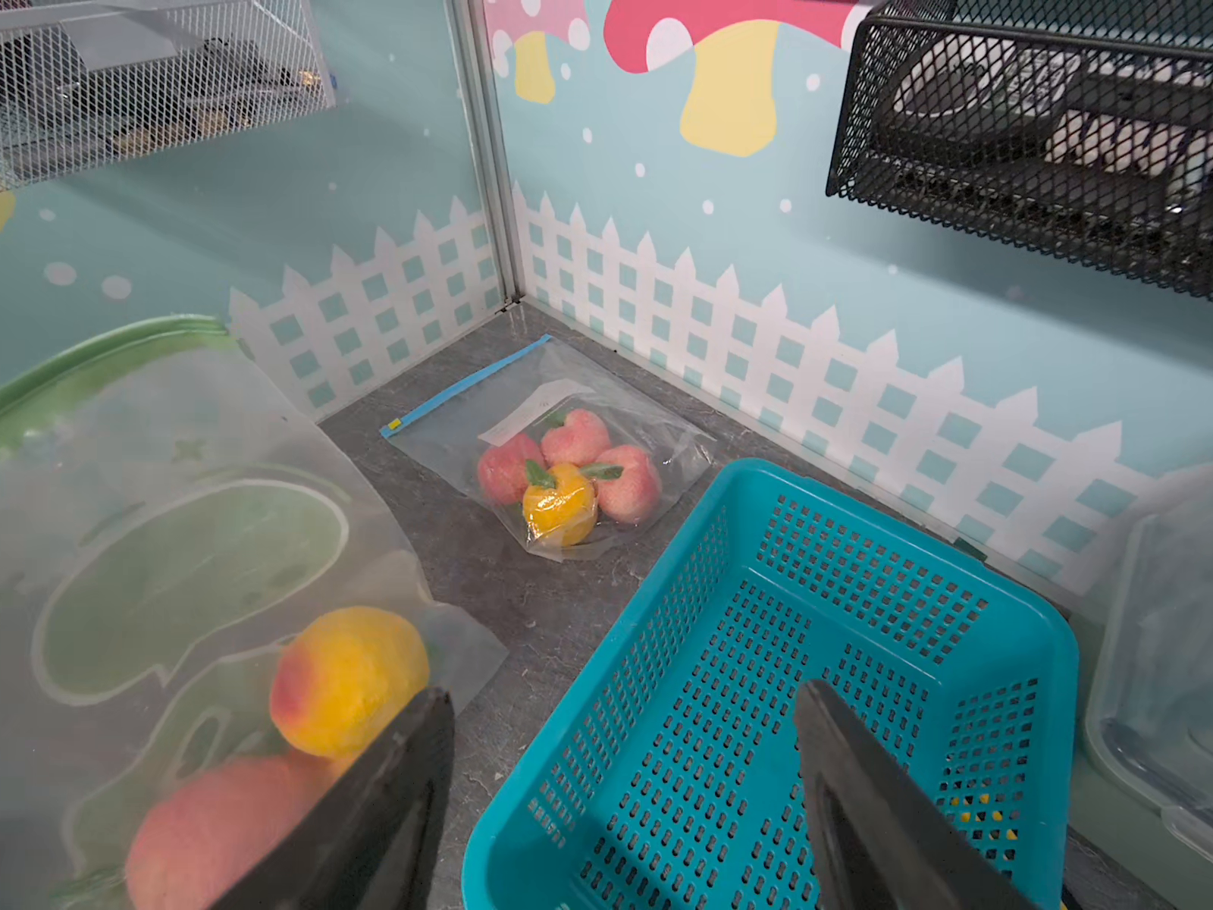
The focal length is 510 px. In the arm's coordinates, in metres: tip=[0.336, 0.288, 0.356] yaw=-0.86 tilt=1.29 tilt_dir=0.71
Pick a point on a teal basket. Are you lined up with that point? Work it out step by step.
Teal basket: pixel (649, 804)
Spot straight below the gripper: below the image
Offset right in the image ≈ 0.020 m
Offset up in the image ≈ 0.070 m
Image right, in the arm's axes = (cos(yaw), sin(yaw)) = (cos(-0.86), sin(-0.86)) = (0.652, -0.758)
Image up, in the arm's axes = (-sin(yaw), cos(yaw)) = (0.758, 0.652)
Move = offset right · image right + offset up · image up = 0.020 · (0.652, -0.758) + 0.070 · (0.758, 0.652) = (0.066, 0.030) m
New position = tip + move = (0.336, 0.288) + (0.066, 0.030) = (0.402, 0.318) m
Distance to move = √(0.066² + 0.030²) = 0.072 m
Lined up (within 0.02 m)? 0.072 ≥ 0.02, so no
